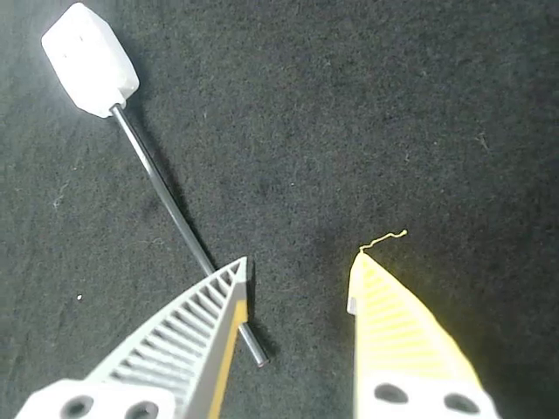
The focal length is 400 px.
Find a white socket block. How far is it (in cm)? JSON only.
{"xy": [93, 69], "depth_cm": 18.2}
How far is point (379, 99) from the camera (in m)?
0.150
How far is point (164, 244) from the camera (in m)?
0.174
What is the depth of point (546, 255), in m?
0.122
